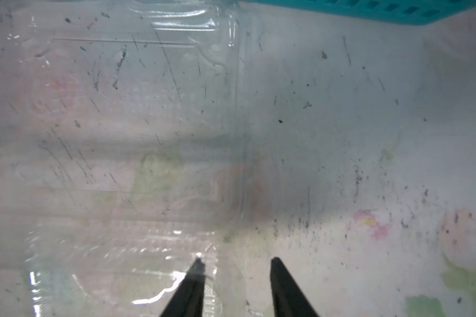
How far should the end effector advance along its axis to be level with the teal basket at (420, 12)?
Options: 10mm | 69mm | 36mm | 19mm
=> 69mm
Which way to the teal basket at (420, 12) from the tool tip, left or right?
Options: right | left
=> right
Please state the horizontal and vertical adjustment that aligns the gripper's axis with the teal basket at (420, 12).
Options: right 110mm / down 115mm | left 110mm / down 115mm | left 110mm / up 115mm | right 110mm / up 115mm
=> right 110mm / up 115mm
